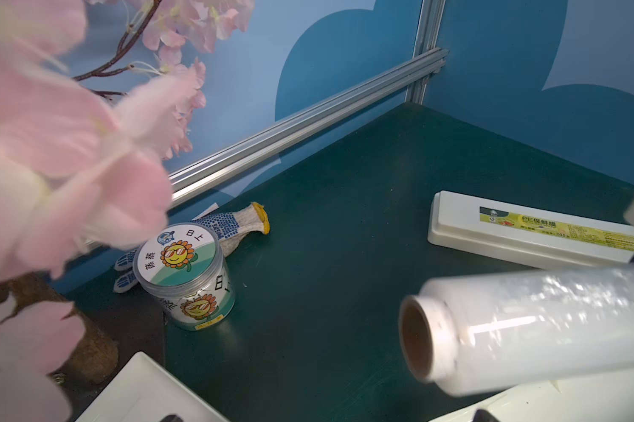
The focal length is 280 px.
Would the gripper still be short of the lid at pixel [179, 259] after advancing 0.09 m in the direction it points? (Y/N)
Y

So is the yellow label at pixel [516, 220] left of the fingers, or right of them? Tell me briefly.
My answer: right.

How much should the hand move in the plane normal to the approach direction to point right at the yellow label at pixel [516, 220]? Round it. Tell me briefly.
Move the gripper 0.26 m right and 0.05 m down.

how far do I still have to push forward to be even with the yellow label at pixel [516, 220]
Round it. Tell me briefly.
That'd be 0.30 m.

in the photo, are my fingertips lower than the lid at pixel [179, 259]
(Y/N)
Y.

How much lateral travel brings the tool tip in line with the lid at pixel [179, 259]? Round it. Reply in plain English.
0.14 m left to line up with the lid at pixel [179, 259].

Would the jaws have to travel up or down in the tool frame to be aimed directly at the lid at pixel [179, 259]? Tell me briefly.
It's down in the gripper's frame.

